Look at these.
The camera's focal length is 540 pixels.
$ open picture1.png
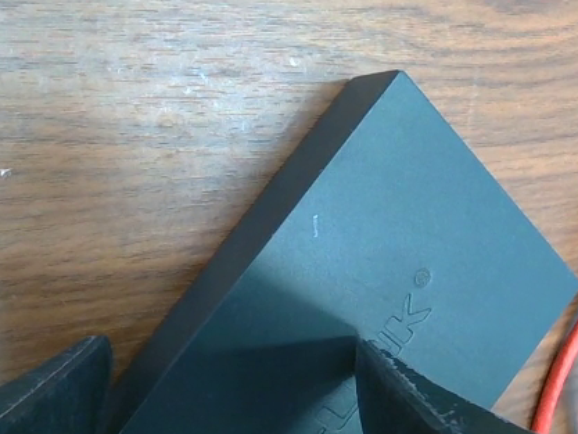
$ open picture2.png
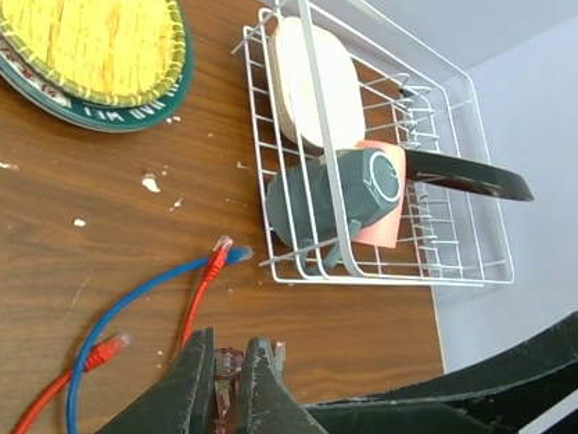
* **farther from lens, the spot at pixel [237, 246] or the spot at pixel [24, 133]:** The spot at pixel [237, 246].
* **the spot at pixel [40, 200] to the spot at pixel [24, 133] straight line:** 52mm.
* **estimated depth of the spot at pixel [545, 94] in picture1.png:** 195mm.
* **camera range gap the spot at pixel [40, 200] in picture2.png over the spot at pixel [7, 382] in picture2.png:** 55mm.
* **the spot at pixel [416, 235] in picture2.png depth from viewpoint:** 780mm.
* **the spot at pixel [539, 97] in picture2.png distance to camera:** 788mm.
